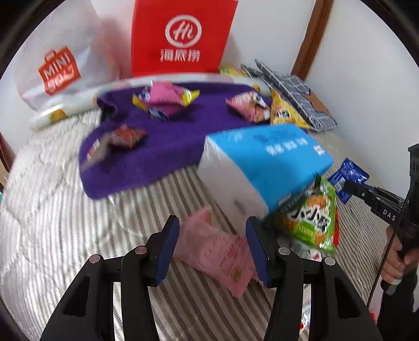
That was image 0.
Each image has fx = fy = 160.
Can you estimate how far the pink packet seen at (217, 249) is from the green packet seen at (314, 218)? 85 mm
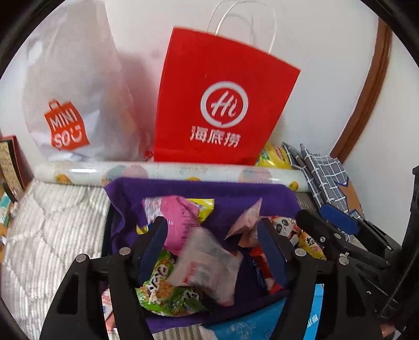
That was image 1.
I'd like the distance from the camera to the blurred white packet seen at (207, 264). 137 mm
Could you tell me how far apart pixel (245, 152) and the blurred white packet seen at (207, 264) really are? 248 mm
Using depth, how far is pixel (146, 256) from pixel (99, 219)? 191 mm
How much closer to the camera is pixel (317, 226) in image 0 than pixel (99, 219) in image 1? 88 mm
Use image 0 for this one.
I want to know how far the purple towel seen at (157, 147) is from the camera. 149 mm
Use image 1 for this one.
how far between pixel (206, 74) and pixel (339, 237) 267 mm
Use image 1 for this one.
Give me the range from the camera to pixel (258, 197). 315 mm
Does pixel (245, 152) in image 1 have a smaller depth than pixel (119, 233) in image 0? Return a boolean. false
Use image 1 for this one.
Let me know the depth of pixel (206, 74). 215 mm
